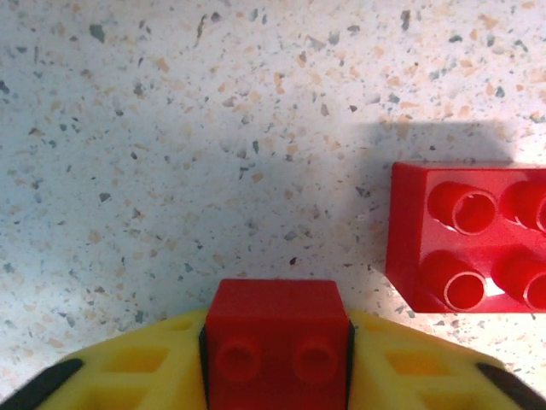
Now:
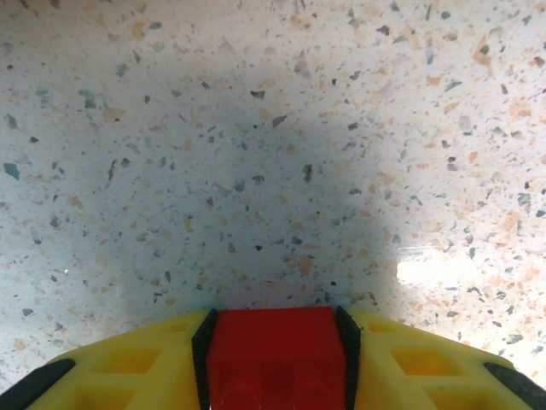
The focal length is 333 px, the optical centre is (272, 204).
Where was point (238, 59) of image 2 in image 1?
out of view
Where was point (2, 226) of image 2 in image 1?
[83, 97]
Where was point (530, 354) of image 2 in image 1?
out of view
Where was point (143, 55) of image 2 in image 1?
out of view
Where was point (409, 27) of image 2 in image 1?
out of view
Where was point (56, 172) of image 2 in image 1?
[143, 31]
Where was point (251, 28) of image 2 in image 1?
out of view
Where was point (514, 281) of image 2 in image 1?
out of view
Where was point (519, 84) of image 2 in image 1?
out of view
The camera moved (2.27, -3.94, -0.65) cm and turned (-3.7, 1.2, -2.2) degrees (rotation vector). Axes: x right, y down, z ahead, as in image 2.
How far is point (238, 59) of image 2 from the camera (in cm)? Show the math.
Same point in image 1: out of view, so can't triangulate
Estimated depth ≈ 7.4 cm
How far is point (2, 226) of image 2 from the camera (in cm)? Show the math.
Same point in image 1: (83, 97)
Lens distortion: small
Corrected for the turn = (83, 97) rotated by (3.7, -1.2, 2.2) degrees = (74, 64)
Parallax in y = 64 − 226 = -162 px
Pixels from centre = 64 − 204 = -140 px
Depth = (focal length × move down − pixels from centre × move ahead) ÷ parallax = (333 × (-3.94) − (-140) × (-0.65)) ÷ (-162) = (-1312.02 − 91) ÷ (-162) = -1403.02 ÷ (-162) = 8.7 cm
